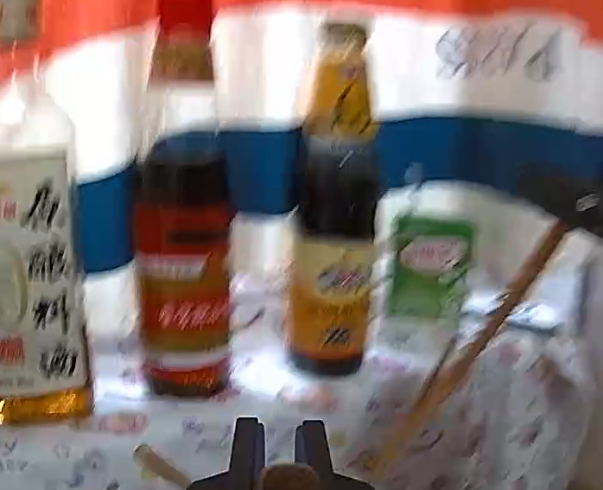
**What distance is point column 288, row 486 from the camera at?
a) 0.060 metres
b) 0.027 metres
c) 0.089 metres
d) 0.040 metres**
c) 0.089 metres

**From this vantage point, how far off is point column 546, row 427?
a) 0.730 metres
b) 0.502 metres**
b) 0.502 metres

**Which object has the greater depth, point column 243, row 78 or point column 453, row 471?
a) point column 453, row 471
b) point column 243, row 78**
a) point column 453, row 471

**How far off is point column 288, row 486 from point column 152, row 13?
a) 0.166 metres
b) 0.096 metres
c) 0.287 metres
d) 0.055 metres**
c) 0.287 metres

**Of point column 252, row 260 and point column 152, row 13, which lies nearer to the camera?
a) point column 152, row 13
b) point column 252, row 260**
a) point column 152, row 13

**Determine the distance from point column 453, row 471 to point column 243, row 78.
a) 0.373 metres
b) 0.214 metres
c) 0.123 metres**
a) 0.373 metres

